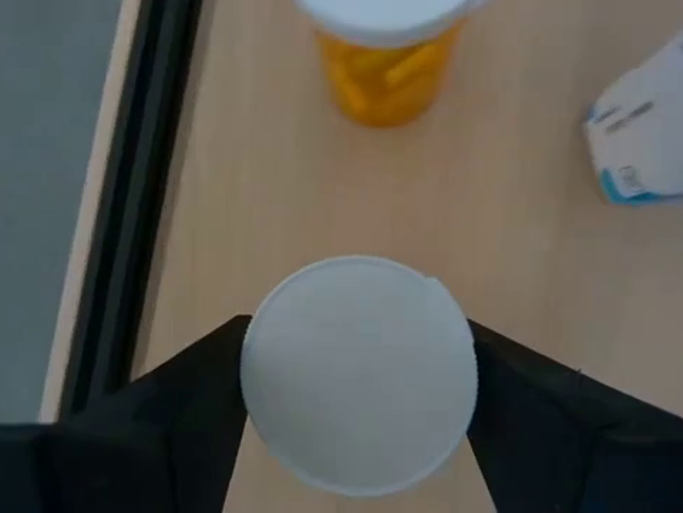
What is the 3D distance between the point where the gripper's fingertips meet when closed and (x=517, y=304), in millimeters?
66

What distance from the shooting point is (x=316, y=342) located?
86 mm

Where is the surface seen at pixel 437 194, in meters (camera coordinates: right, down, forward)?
(0.031, -0.020, 0.153)

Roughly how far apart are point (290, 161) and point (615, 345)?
0.119 m

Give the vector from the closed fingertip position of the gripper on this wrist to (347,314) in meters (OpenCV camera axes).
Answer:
(-0.003, -0.009, -0.024)

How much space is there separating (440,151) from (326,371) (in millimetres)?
96

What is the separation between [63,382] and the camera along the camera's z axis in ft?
0.559

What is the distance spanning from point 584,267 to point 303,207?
0.301 ft

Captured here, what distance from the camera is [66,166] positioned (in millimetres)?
785

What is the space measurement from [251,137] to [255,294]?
54mm

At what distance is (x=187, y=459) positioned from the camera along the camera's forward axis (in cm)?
6.2

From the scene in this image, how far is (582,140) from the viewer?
0.498 ft

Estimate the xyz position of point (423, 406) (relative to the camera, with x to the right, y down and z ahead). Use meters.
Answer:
(0.015, 0.027, 0.083)

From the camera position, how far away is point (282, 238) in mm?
155

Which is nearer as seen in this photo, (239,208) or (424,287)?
(424,287)

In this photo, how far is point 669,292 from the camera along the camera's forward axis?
14.7cm

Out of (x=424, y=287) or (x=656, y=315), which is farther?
(x=656, y=315)

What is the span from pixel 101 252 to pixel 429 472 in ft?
0.464

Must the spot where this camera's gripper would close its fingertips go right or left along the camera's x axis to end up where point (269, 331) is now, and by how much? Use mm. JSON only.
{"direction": "left", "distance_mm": 18}

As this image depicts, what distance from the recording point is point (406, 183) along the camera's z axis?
15.4cm

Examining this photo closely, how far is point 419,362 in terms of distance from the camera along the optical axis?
8.4 cm

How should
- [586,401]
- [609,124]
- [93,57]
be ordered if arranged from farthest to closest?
1. [93,57]
2. [609,124]
3. [586,401]

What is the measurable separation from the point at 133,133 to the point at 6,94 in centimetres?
100.4

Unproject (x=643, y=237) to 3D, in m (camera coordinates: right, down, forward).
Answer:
(0.095, -0.006, 0.149)

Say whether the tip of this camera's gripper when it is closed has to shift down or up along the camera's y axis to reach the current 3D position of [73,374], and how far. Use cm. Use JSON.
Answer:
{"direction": "down", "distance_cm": 2.4}

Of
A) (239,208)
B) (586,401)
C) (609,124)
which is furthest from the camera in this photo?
(239,208)
